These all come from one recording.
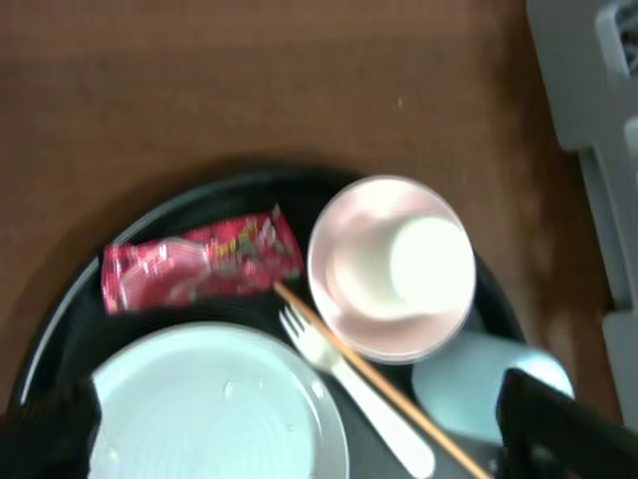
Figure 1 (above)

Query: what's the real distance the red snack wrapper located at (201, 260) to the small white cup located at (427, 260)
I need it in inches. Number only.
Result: 5.7
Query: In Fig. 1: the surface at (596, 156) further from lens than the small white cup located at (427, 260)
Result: Yep.
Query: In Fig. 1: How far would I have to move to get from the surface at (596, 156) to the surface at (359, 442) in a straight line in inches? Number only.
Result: 12.3
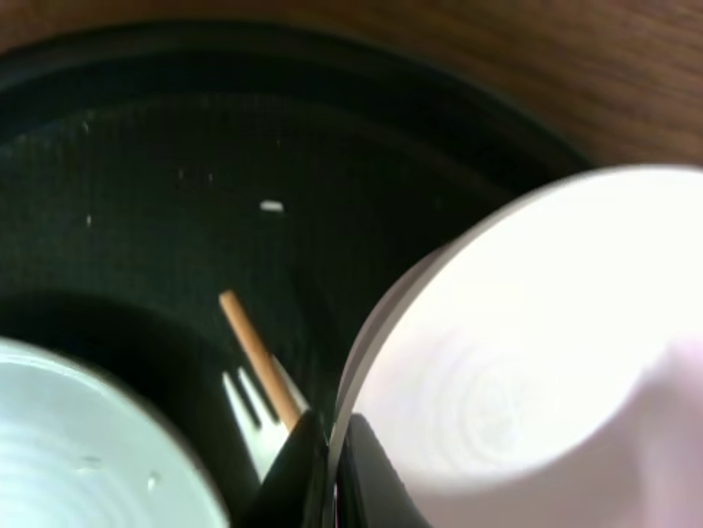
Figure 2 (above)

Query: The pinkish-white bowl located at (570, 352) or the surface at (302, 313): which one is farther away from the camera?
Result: surface at (302, 313)
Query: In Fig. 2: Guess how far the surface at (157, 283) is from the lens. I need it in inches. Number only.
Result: 6.3
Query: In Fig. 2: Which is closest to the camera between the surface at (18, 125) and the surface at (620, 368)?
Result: surface at (620, 368)
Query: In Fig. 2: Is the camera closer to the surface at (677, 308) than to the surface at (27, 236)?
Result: Yep.
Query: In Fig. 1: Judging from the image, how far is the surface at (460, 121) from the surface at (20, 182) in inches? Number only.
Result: 13.8
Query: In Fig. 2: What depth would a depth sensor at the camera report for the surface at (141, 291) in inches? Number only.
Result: 6.3
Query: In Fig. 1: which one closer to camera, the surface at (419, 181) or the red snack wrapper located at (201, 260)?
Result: red snack wrapper located at (201, 260)
